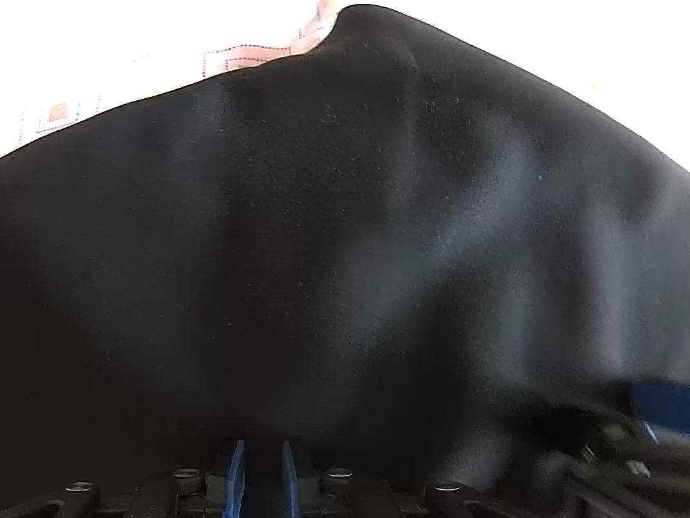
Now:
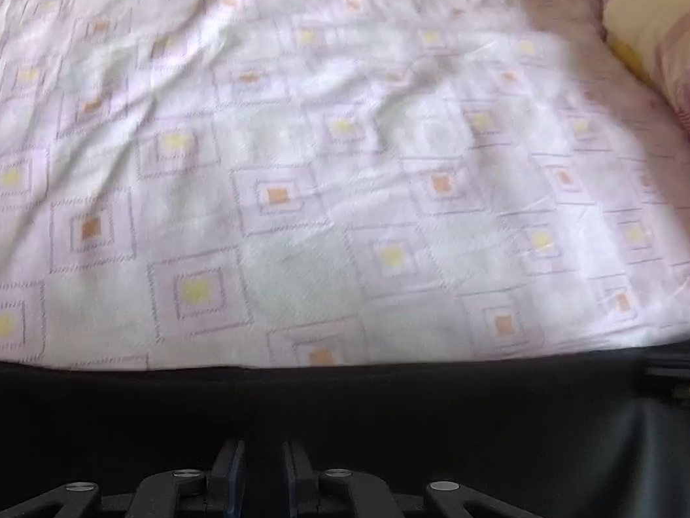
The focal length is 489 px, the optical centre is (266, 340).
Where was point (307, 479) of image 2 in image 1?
on the gripper
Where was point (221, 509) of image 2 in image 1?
on the gripper
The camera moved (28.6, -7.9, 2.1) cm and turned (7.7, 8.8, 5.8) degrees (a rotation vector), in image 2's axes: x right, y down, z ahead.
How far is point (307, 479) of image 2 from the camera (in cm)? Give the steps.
Same point in image 1: it moves with the camera, so can't triangulate
Depth by eye ≈ 10.5 cm
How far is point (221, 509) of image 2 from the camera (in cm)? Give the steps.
Same point in image 1: it moves with the camera, so can't triangulate
Depth by eye ≈ 9.6 cm
